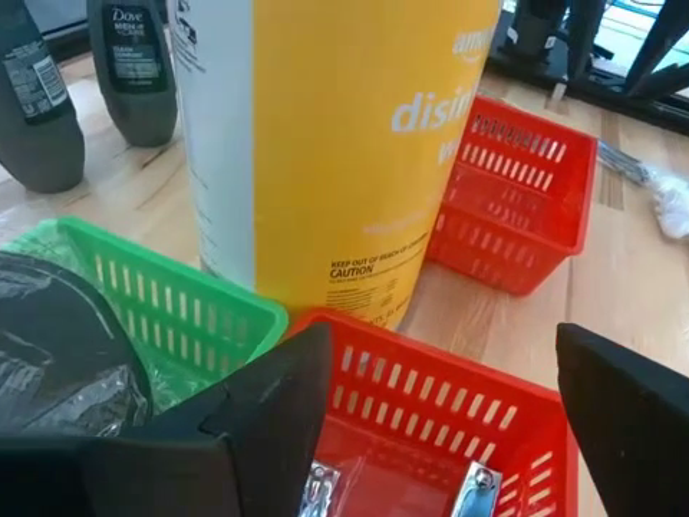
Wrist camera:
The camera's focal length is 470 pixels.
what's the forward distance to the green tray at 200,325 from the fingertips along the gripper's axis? About 8.5 centimeters along the axis.
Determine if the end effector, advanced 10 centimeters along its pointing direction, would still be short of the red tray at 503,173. yes
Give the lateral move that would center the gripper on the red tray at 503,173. Probably 6.7 centimeters to the right.
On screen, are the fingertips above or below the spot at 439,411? The fingertips appear above the spot at 439,411 in the photo.
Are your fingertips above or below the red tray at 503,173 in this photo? The fingertips appear below the red tray at 503,173 in the photo.
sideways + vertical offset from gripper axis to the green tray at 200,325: It's 10.2 centimeters to the left and 4.0 centimeters down.
